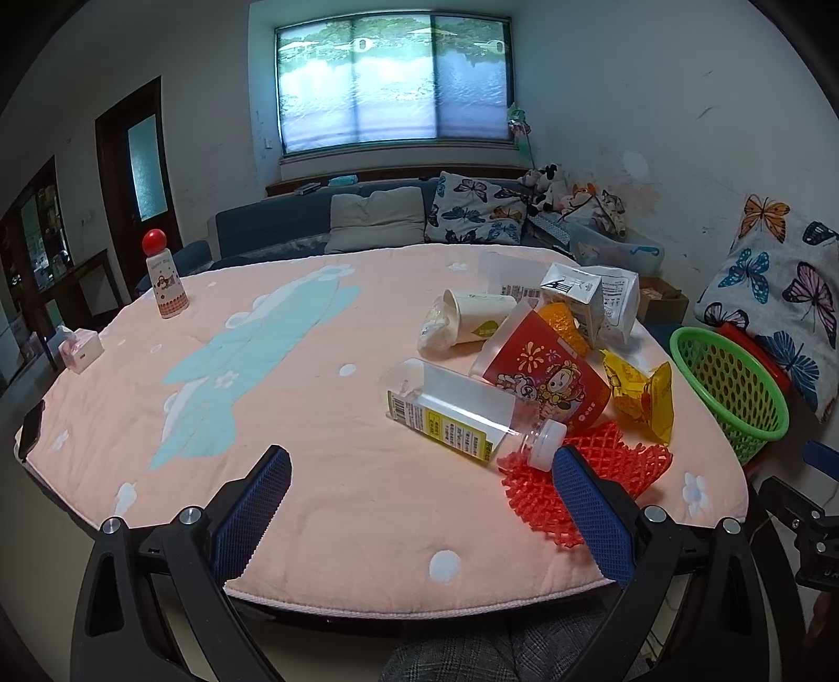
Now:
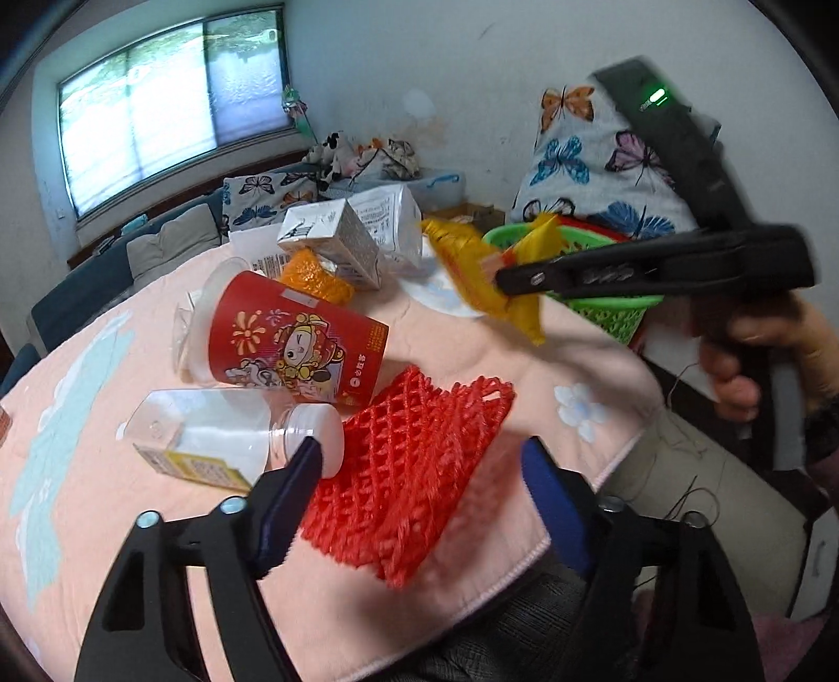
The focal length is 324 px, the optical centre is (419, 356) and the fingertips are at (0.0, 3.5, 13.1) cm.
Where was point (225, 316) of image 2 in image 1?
[519, 339]
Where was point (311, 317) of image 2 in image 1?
[572, 364]
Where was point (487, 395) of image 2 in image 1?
[659, 456]
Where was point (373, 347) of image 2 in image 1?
[601, 400]
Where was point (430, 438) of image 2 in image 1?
[614, 471]
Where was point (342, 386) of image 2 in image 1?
[572, 417]
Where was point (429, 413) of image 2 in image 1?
[615, 455]
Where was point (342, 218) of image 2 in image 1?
[596, 291]
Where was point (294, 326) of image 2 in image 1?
[562, 366]
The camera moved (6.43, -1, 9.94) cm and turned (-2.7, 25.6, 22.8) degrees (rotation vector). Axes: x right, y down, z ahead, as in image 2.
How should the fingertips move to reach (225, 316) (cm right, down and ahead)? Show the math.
In image 1: (519, 339)
Lens distortion: too large to triangulate
Estimated depth ≈ 16.0 cm
Right of the camera ≈ -11.1 cm
Down from the camera ≈ -2.3 cm
From the fingertips = (right, down, depth) - fingertips = (-11.1, -2.3, 16.0) - (0.0, 3.5, 13.1) = (-11.1, -5.8, 2.9) cm
Between the fingers? no
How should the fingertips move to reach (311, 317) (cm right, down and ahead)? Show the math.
In image 1: (572, 364)
Lens distortion: too large to triangulate
Estimated depth ≈ 17.9 cm
Right of the camera ≈ -6.2 cm
Down from the camera ≈ -2.3 cm
From the fingertips = (right, down, depth) - fingertips = (-6.2, -2.3, 17.9) - (0.0, 3.5, 13.1) = (-6.2, -5.8, 4.8) cm
Between the fingers? no
